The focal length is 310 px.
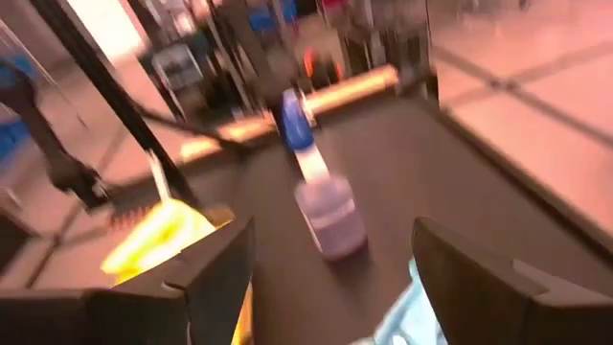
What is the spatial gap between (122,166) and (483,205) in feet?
10.432

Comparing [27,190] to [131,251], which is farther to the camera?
[27,190]

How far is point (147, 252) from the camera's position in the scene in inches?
17.81

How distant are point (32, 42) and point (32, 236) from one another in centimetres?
287.9

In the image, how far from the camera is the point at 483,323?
7.1cm

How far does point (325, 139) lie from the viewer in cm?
83.9

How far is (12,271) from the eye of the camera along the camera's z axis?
7.338ft

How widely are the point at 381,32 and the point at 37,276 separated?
3028 mm

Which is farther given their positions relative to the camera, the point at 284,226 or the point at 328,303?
the point at 284,226

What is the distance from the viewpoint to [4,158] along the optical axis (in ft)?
9.989

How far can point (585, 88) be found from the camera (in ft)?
6.577

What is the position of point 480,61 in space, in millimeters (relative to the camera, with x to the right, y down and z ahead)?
(1489, -977, 2659)

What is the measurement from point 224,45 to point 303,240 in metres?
2.473

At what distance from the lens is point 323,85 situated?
6.515 ft

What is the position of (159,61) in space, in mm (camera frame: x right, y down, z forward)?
(-1238, -941, 2567)

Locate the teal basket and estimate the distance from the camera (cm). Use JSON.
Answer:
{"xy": [414, 319], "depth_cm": 34.0}

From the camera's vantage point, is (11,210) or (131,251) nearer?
(131,251)

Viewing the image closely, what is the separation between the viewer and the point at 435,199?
0.582 metres
